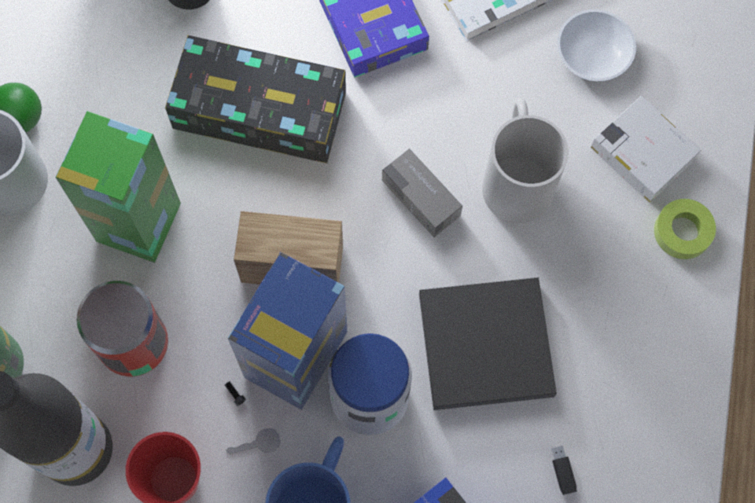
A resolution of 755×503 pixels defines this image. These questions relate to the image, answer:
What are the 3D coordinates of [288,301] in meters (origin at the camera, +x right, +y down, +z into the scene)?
(-0.082, 0.046, 1.199)

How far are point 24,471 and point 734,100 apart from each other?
859 millimetres

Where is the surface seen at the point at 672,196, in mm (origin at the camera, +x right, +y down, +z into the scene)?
(320, -59, 1418)

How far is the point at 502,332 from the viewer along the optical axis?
1.350m

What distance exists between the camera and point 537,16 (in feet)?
4.866

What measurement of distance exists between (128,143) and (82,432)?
271 millimetres

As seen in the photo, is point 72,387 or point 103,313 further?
point 72,387

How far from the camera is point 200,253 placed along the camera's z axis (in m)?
1.395

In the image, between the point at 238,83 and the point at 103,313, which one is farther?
the point at 238,83

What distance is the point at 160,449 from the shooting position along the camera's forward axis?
4.249 ft

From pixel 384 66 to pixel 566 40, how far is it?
205 millimetres

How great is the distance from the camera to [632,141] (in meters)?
1.408

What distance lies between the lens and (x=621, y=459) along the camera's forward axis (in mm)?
1332

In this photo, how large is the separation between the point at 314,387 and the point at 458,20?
1.465 ft

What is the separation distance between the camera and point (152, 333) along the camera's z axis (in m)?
1.276

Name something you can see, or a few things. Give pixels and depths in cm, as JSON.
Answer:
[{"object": "plug", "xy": [563, 471], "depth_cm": 131.8}, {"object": "jar", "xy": [370, 383], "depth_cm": 122.5}]

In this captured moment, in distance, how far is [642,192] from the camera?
141.0cm

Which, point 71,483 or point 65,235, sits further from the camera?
point 65,235
